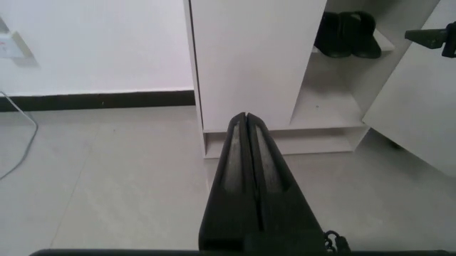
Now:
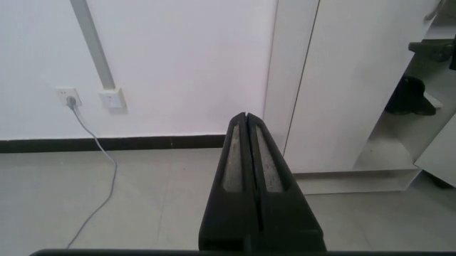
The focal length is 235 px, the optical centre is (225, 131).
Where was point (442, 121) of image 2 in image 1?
[392, 66]
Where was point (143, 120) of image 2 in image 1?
[59, 74]
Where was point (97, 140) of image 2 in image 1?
[10, 99]
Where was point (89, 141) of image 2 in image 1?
[3, 100]
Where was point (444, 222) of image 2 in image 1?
[392, 184]
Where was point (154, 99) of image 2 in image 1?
[64, 47]
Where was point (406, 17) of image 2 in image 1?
out of view
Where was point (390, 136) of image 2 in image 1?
[343, 89]
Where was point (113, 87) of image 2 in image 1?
[6, 30]
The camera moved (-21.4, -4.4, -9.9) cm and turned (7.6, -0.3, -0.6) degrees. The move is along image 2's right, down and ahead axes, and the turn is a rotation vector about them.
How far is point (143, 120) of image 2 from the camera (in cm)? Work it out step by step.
Same point in image 1: (59, 74)
Lens distortion: small
With the camera's turn undone = (59, 74) rotated by (-7.6, 0.3, 0.6) degrees = (65, 105)
Shift in x = 65 - 143 = -78 px
Pixels from centre = 65 - 225 = -160 px
Depth = (focal length × move right - pixels from centre × move ahead) / shift = (235 × (-21.4) - (-160) × (-9.9)) / (-78) = (-5029 - 1584) / (-78) = -6613 / (-78) = 84.8 cm
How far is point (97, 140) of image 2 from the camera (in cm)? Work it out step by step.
Same point in image 1: (10, 99)
Lens distortion: small
With the camera's turn undone = (10, 99) rotated by (-7.6, 0.3, 0.6) degrees = (15, 128)
Shift in x = 15 - 97 = -82 px
Pixels from centre = 15 - 225 = -210 px
Depth = (focal length × move right - pixels from centre × move ahead) / shift = (235 × (-21.4) - (-210) × (-9.9)) / (-82) = (-5029 - 2079) / (-82) = -7108 / (-82) = 86.7 cm
